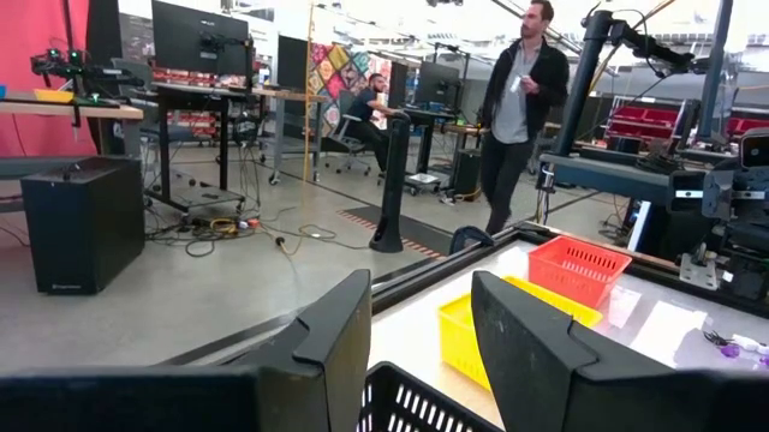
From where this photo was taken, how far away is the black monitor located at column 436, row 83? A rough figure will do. about 4.47 metres
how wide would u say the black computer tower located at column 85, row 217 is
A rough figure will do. about 0.61 metres
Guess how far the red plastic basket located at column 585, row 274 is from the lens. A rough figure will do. about 0.63 metres
